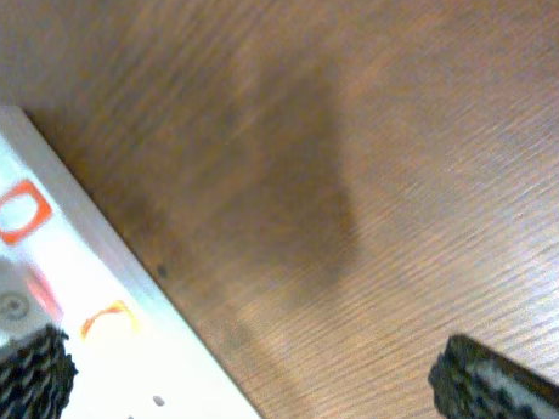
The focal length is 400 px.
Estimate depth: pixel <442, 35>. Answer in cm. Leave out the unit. 11.6
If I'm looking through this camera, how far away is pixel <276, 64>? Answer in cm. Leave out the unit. 12.9
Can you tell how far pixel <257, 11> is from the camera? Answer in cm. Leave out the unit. 12.6
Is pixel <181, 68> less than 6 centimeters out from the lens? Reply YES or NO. NO.
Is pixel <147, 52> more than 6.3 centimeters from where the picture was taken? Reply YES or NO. YES.
